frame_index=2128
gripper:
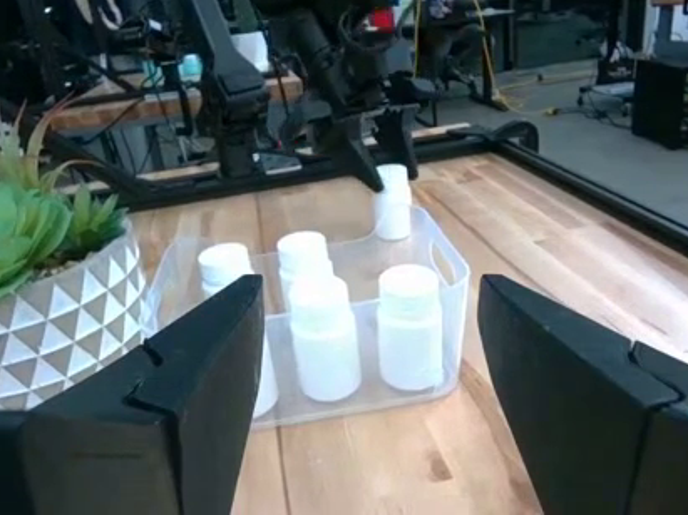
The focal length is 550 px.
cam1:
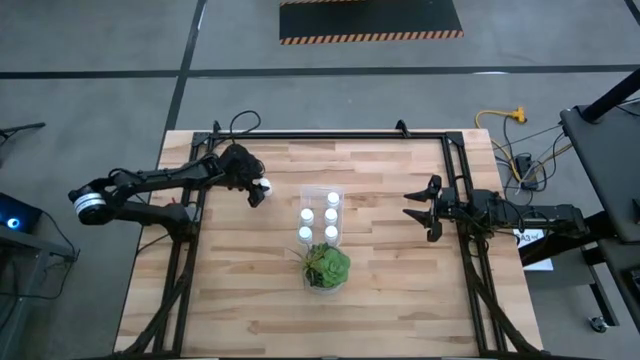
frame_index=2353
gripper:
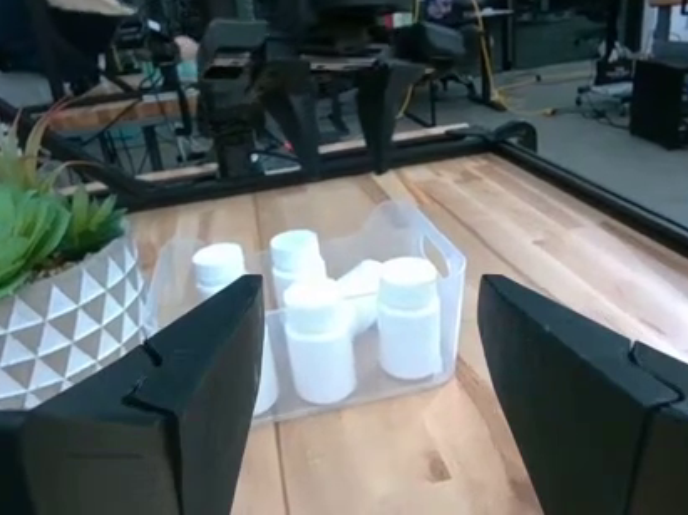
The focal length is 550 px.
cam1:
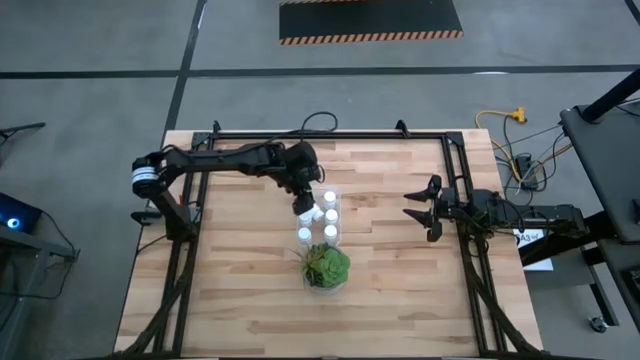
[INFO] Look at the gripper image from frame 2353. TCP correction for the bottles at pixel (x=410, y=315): right: 1.3 inches and down: 4.4 inches
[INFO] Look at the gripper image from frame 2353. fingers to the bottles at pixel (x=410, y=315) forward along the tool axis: 7.1 inches
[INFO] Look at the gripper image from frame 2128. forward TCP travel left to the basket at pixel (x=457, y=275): 8.1 inches
